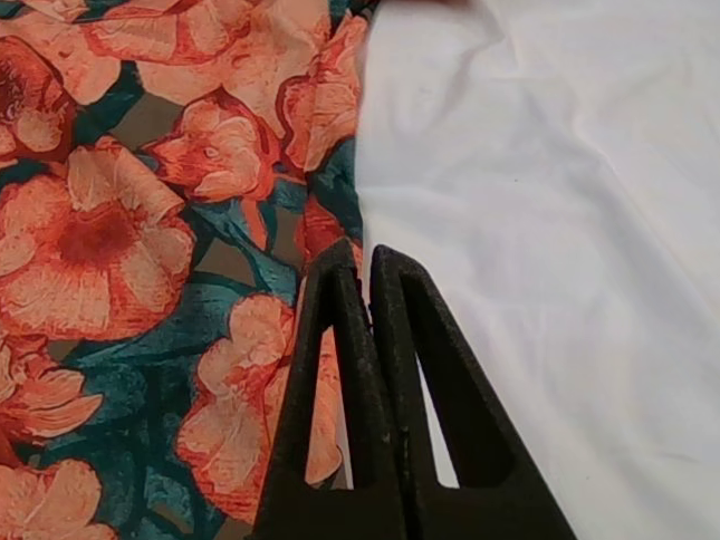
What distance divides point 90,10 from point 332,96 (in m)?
0.150

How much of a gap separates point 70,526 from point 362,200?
17.9cm

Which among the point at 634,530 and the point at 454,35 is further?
the point at 454,35

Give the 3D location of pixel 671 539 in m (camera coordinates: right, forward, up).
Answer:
(0.106, 0.248, -0.092)

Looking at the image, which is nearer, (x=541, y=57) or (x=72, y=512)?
(x=72, y=512)

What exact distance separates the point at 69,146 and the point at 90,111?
0.080ft

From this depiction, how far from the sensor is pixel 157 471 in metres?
0.265

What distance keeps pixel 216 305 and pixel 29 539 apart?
112 mm

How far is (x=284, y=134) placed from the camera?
0.343 m

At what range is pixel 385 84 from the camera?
1.173 feet

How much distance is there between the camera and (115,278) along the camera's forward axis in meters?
0.302

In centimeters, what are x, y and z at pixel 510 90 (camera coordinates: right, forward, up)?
(7.3, 35.6, 8.7)

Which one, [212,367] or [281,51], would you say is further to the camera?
[281,51]

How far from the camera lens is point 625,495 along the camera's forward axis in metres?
0.255

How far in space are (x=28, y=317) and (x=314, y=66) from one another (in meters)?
0.179

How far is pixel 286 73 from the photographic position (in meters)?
0.355

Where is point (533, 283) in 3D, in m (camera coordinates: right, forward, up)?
(0.069, 0.295, -0.006)

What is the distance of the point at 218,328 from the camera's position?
0.290 m

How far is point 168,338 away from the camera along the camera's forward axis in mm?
290

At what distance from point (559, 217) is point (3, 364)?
0.781ft

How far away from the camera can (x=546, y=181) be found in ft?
1.058
